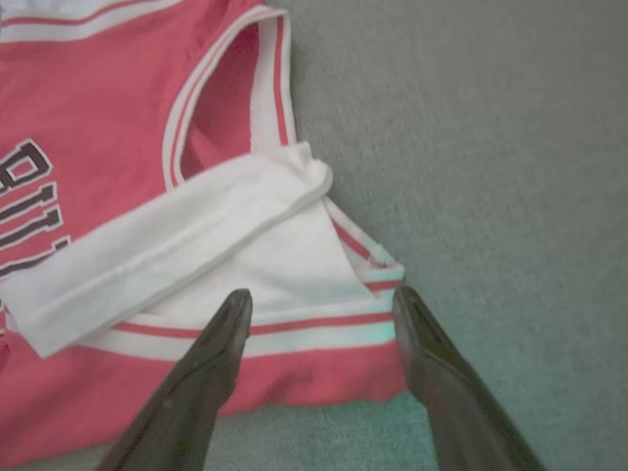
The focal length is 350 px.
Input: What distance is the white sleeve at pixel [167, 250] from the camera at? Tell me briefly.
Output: 140 mm or so.
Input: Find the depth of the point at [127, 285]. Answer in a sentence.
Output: The point at [127, 285] sits about 136 mm away.
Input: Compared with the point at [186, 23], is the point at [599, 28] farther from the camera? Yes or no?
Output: No
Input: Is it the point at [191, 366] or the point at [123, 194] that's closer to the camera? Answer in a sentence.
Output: I'd say the point at [191, 366].
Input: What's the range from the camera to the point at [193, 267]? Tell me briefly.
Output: Estimated at 137 mm.
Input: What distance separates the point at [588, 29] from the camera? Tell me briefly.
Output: Approximately 168 mm.
